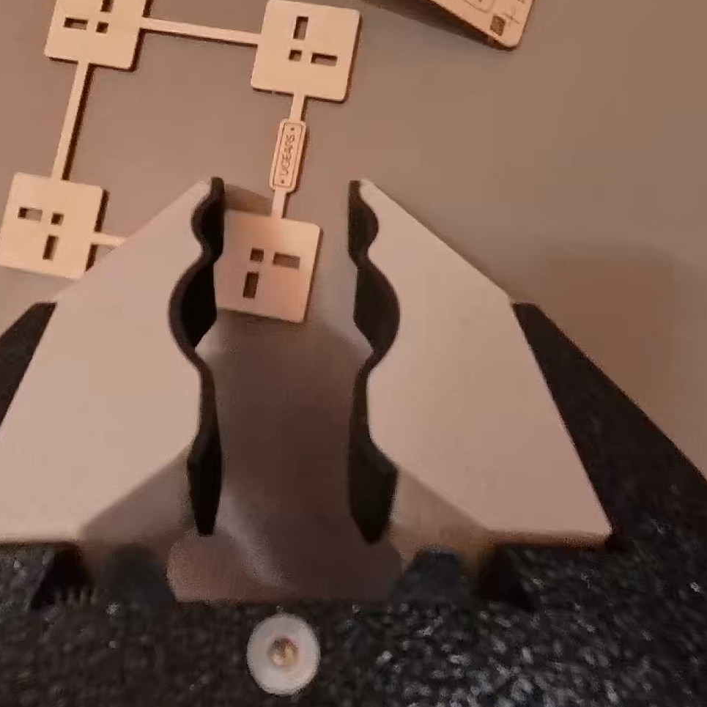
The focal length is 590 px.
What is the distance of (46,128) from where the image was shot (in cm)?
14.6

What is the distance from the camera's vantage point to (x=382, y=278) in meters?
0.102

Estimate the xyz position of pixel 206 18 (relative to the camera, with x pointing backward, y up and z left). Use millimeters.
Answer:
(-146, 93, 41)

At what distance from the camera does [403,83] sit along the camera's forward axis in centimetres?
14.9

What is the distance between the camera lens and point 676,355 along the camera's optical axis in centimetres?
15.5

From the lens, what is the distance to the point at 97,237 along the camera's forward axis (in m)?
0.147

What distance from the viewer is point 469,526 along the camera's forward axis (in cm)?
7.0

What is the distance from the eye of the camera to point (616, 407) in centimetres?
8.4

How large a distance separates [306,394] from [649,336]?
8.5 cm

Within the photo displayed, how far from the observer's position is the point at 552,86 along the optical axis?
0.150 meters

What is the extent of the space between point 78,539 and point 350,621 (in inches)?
1.17

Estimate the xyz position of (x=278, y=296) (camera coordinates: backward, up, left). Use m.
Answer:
(-0.150, 0.016, 0.020)

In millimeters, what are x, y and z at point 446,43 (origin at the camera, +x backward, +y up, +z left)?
(-149, 83, -25)

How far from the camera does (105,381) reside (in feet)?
0.262
